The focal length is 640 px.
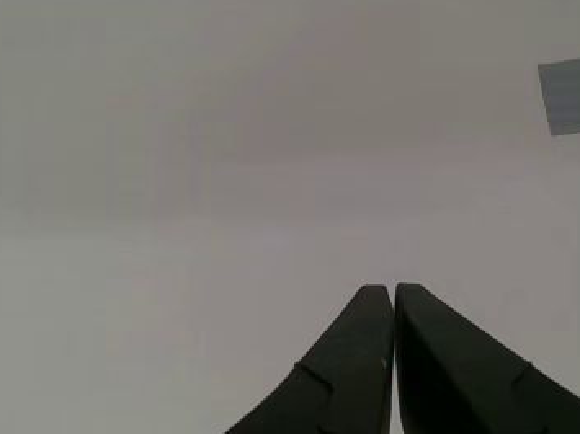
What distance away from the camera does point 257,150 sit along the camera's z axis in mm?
199

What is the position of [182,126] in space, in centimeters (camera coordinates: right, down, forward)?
(-3.3, -2.8, 20.1)

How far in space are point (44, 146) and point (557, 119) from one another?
15.9 centimetres

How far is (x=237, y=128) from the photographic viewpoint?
200mm

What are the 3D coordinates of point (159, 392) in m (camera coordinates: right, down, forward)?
(-0.039, 0.053, 0.197)

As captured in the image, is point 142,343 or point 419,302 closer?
point 419,302

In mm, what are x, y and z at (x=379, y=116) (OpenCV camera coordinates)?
(28, -31, 197)

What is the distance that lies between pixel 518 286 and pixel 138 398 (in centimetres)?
12.0

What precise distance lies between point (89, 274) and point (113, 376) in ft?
0.10

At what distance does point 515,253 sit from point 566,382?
1.64 inches

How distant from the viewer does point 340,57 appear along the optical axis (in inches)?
7.82

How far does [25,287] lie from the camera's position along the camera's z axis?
202 millimetres

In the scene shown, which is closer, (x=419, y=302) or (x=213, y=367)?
(x=419, y=302)

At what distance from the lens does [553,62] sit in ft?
0.63

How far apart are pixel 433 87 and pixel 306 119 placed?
0.04 m

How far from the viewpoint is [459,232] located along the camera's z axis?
193 mm

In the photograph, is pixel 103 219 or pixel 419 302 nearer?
pixel 419 302

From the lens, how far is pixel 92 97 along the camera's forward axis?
0.20m

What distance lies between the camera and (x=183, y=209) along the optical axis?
0.20 m

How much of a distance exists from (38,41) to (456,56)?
132 mm

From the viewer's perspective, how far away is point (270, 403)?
0.211 feet

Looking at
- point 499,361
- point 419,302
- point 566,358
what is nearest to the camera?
point 499,361

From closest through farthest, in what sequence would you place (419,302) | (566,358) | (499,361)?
(499,361) → (419,302) → (566,358)
